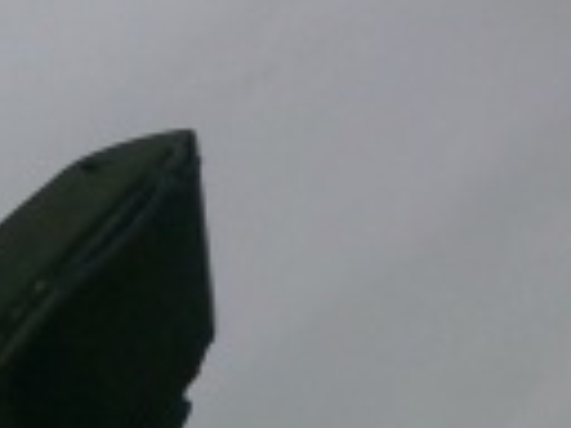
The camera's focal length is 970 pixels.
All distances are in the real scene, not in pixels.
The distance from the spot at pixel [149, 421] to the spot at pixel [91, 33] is 20.9 centimetres.
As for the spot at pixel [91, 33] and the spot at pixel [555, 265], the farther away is the spot at pixel [91, 33].
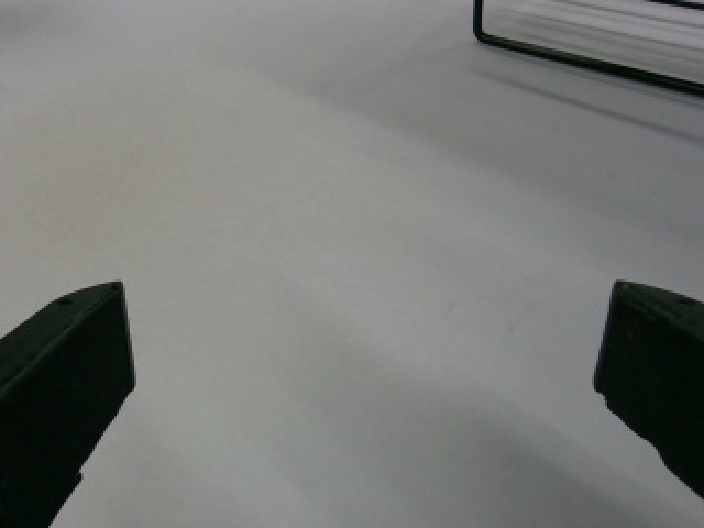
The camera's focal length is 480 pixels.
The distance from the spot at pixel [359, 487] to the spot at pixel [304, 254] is 8.2 centimetres.
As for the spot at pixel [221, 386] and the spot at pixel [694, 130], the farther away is the spot at pixel [694, 130].
